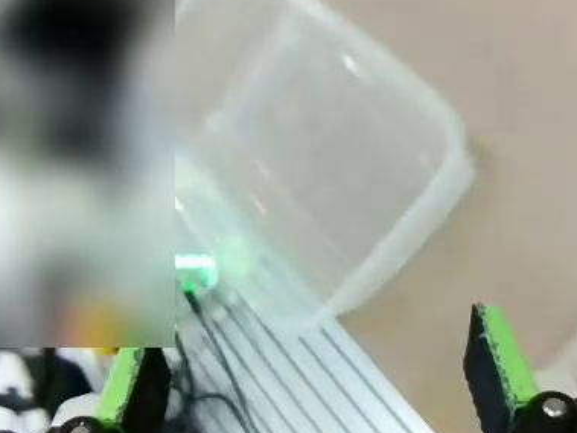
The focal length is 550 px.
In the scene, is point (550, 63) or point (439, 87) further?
point (439, 87)

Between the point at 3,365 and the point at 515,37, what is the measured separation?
3.140 feet

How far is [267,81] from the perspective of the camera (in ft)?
1.87

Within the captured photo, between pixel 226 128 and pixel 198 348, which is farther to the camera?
pixel 198 348

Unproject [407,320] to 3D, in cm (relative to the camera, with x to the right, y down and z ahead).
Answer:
(9.8, 8.6, 44.5)

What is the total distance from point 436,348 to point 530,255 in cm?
10.6

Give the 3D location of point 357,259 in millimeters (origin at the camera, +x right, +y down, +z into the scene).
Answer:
(60, 38, 479)

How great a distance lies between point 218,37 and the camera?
0.63 m

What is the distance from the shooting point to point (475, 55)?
0.44 m

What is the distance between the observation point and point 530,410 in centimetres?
10.1

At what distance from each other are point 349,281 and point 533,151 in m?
0.19

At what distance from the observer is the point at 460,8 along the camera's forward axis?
1.487 feet

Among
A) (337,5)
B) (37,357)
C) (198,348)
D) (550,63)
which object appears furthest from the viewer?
(37,357)

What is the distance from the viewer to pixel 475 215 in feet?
1.39

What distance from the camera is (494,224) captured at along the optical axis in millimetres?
414

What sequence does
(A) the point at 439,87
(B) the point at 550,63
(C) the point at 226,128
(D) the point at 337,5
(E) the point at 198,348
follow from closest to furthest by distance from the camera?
1. (B) the point at 550,63
2. (A) the point at 439,87
3. (D) the point at 337,5
4. (C) the point at 226,128
5. (E) the point at 198,348

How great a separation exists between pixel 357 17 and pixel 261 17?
0.13m

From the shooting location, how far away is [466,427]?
40.2 cm

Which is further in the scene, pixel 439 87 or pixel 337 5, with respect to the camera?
pixel 337 5

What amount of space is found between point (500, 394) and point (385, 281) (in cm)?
35.0

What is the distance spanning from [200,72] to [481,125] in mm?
348

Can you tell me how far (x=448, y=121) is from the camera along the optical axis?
17.61 inches

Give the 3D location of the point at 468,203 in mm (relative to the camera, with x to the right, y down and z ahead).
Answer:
(144, -10, 429)
